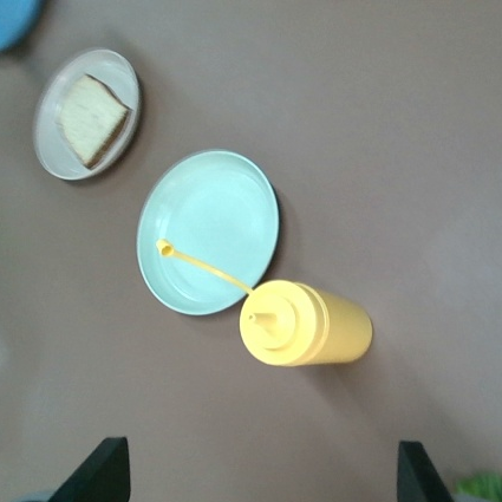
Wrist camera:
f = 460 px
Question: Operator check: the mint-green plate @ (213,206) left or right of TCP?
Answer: left

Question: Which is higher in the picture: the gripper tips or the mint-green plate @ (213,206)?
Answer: the mint-green plate @ (213,206)

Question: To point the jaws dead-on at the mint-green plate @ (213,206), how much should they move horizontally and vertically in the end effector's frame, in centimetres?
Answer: left 9.0 cm, up 11.0 cm

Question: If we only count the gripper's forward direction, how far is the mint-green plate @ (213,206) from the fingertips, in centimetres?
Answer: 41.5 cm

